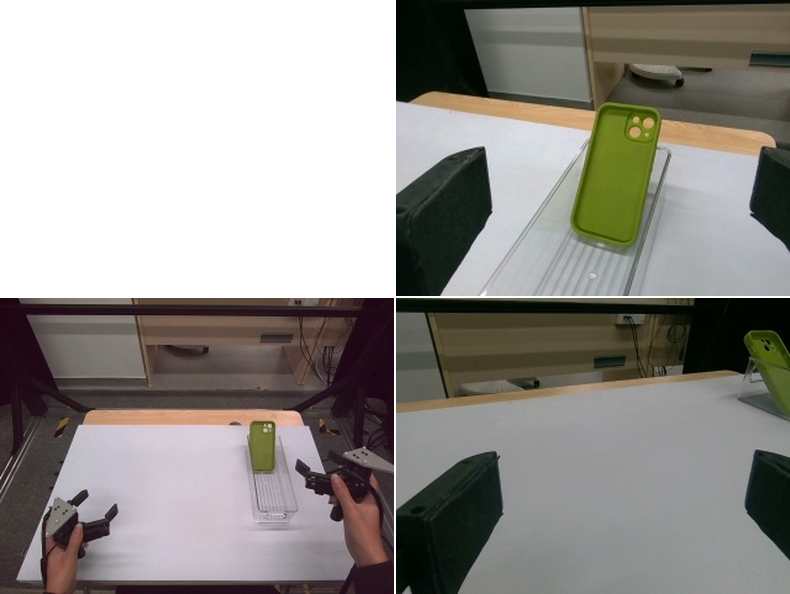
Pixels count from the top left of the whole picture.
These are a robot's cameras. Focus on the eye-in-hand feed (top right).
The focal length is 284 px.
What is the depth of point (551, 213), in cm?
27.7
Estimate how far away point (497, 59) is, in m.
1.791
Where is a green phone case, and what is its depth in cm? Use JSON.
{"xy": [615, 176], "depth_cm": 31.5}
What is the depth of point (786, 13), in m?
1.115
